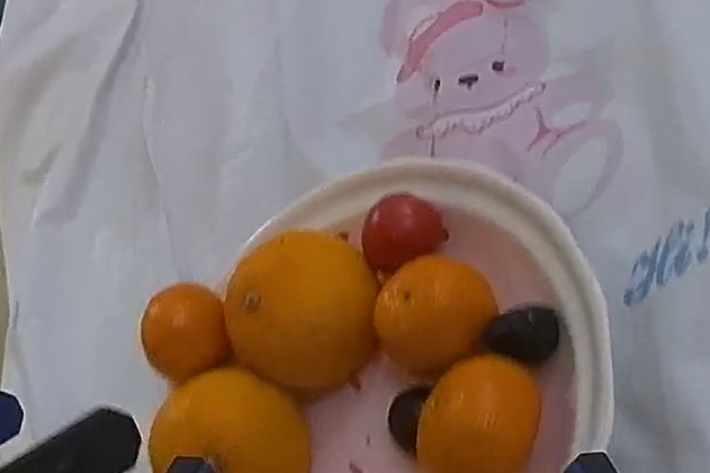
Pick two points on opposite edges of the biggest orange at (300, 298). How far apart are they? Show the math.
Actual span ≈ 6.2 cm
Edges: (297, 392), (303, 230)
Span in pixels = √((303 − 297)² + (392 − 230)²) = 162 px
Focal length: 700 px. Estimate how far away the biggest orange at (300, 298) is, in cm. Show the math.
Distance from the camera = focal length × actual span / span in pixels = 700 × 6.2 / 162 = 26.8 cm
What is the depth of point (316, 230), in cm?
29.7
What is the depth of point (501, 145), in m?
0.272
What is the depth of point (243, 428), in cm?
24.1
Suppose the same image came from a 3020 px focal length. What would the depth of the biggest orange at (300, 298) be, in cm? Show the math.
Distance from the camera = focal length × actual span / span in pixels = 3020 × 6.2 / 162 = 115.6 cm
